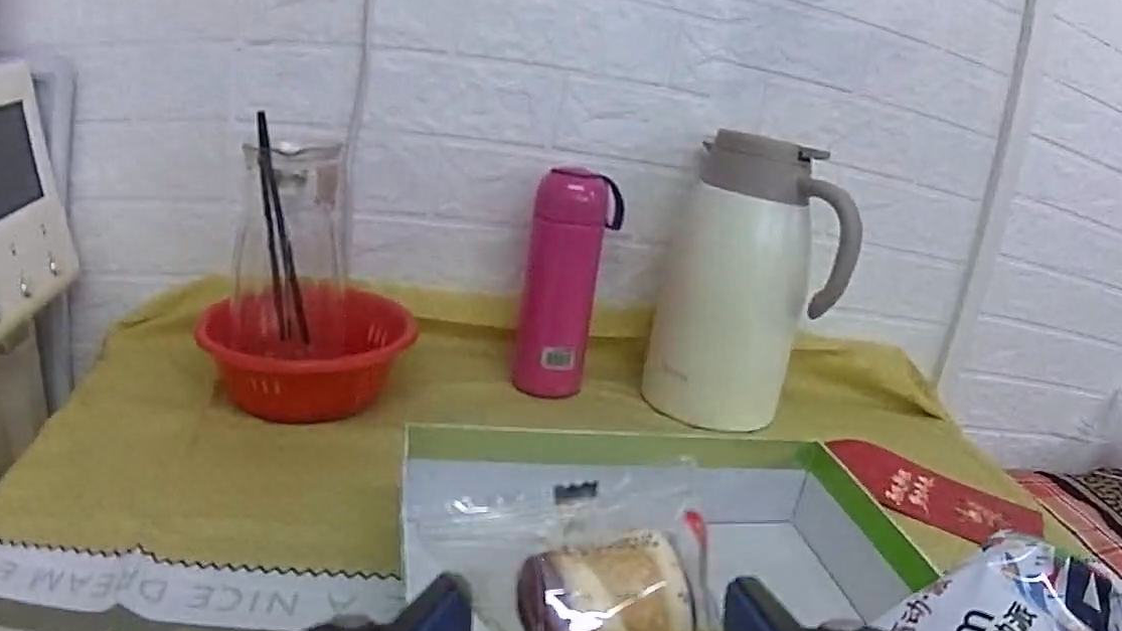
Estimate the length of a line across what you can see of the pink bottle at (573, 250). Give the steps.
True size ≈ 20.4 cm
Endpoints: (554, 396), (584, 169)
Apparent size = √((584 − 554)² + (396 − 169)²) = 229 px
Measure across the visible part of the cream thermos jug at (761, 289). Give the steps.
True size ≈ 14.6 cm
Endpoints: (668, 259), (826, 310)
Apparent size = √((826 − 668)² + (310 − 259)²) = 166 px
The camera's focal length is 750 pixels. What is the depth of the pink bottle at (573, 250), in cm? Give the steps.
Depth = focal length × true size / apparent size = 750 × 20.4 / 229 = 66.8 cm
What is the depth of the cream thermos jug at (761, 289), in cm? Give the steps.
Depth = focal length × true size / apparent size = 750 × 14.6 / 166 = 66.0 cm
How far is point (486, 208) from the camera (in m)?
0.672
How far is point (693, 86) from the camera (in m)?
0.655
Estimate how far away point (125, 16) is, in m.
0.509
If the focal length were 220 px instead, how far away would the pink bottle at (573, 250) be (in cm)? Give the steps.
Depth = focal length × true size / apparent size = 220 × 20.4 / 229 = 19.6 cm
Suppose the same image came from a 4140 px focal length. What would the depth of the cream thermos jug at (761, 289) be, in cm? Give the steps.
Depth = focal length × true size / apparent size = 4140 × 14.6 / 166 = 364.1 cm
